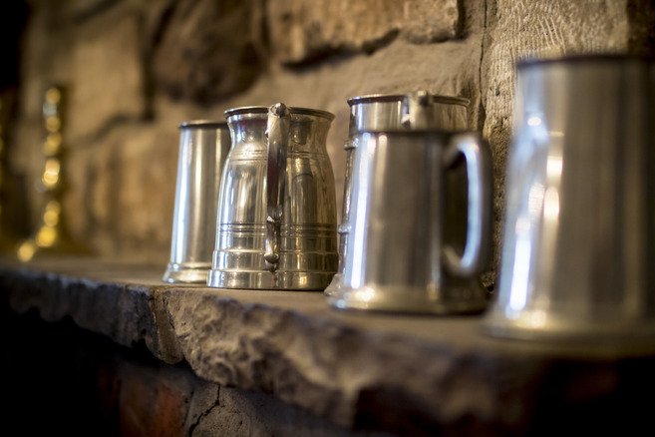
**Looking at this picture, how long is the blurred golden object near [52, 188], in inches?**
6.5 in

**Tell me which of the blurred golden object near [52, 188] and the small pewter mug near [611, 201] sits nearer to the lens.**
the small pewter mug

